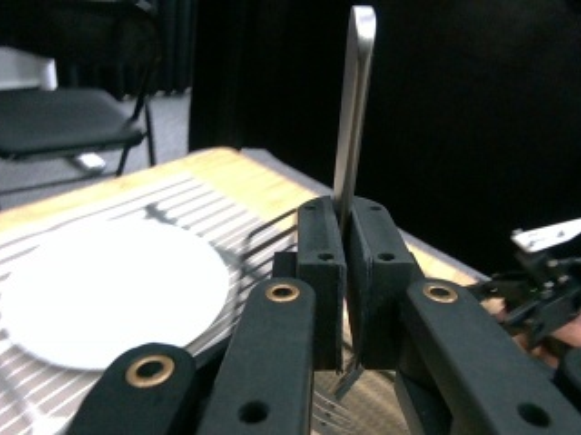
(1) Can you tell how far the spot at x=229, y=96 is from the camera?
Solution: 61.0 inches
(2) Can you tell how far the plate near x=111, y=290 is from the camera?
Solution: 15.8 inches
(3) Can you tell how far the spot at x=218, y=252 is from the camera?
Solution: 19.3 inches
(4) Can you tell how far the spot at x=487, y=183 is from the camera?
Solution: 48.5 inches
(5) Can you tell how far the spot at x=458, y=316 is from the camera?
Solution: 2.6 inches
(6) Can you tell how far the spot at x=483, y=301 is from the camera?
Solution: 18.6 inches
